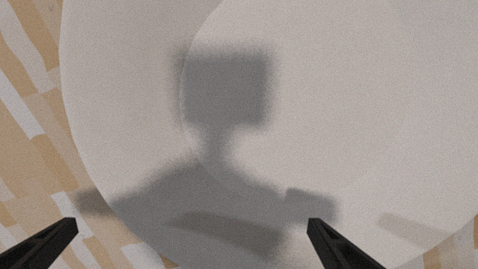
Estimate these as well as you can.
The forward offset of the plate at 285,125 from the gripper's fingertips along the approach axis is 3.1 cm.
Considering the surface at 473,43 and the surface at 100,192, the one nearest the gripper tips turns out to be the surface at 100,192.
Aligning the TCP with the plate at 285,125 requires a shift to the right.
In the gripper's frame, the plate at 285,125 sits relative to its pointing line, up or down, at 2.9 cm up.
For the fingers to line up with the surface at 260,250, the hand should shift 2.9 cm right.
The tool-frame vertical offset from the gripper line to the surface at 260,250 comes out to 3.0 cm down.
